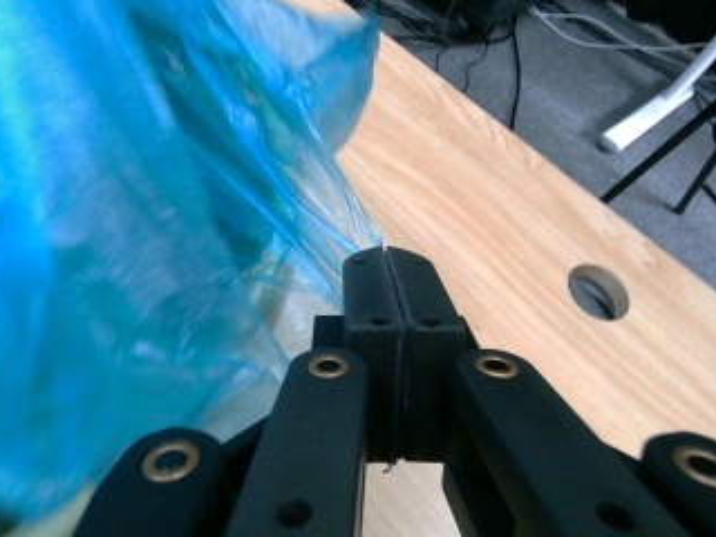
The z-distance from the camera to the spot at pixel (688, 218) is 1361 mm.
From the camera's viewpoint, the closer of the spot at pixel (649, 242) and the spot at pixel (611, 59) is the spot at pixel (649, 242).
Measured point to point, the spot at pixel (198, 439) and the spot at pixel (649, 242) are 455 mm apart.
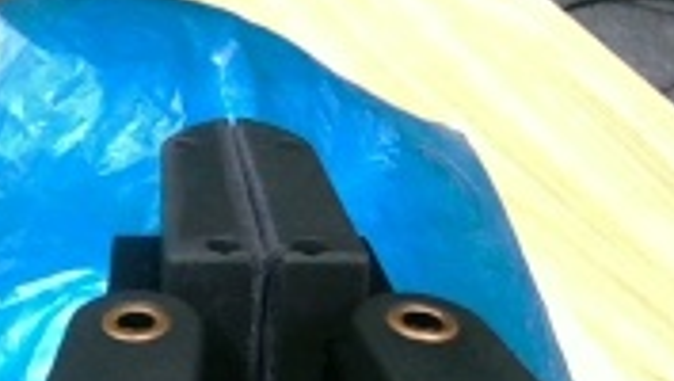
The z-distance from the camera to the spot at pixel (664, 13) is 1575 mm.
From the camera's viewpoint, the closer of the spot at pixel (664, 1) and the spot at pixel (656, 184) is the spot at pixel (656, 184).
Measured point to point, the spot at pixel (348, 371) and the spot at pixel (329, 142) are 74 mm apart.
